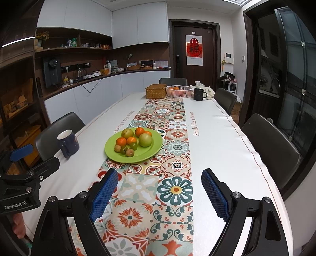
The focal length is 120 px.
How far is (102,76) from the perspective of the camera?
4.661 ft

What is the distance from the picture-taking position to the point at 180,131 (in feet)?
1.779

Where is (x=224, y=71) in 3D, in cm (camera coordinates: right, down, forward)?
(124.8, -125.7, 187.8)

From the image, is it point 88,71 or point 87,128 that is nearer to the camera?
point 87,128

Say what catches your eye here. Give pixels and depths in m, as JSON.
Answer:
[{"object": "wicker box", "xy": [156, 91], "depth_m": 0.995}, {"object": "dark blue mug", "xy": [68, 145], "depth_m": 0.389}, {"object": "black mug", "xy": [199, 94], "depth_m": 0.931}, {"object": "white basket", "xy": [179, 91], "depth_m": 1.000}, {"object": "green plate", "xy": [113, 155], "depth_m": 0.389}]

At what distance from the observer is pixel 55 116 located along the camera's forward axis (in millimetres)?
791

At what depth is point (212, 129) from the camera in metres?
0.543

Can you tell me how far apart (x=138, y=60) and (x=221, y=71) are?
1627 mm

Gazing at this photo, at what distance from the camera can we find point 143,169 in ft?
1.170

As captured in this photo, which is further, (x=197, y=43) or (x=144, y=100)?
(x=197, y=43)

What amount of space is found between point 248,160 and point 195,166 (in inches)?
8.52

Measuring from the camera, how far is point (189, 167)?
35.8 cm

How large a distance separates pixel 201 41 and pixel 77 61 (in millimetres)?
2262

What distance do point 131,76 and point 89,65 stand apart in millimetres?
797

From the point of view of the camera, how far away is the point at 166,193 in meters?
0.284

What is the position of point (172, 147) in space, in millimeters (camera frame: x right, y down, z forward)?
(48, 43, 447)

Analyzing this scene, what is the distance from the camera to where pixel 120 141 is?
0.430 m

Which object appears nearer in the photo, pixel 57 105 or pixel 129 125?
pixel 129 125
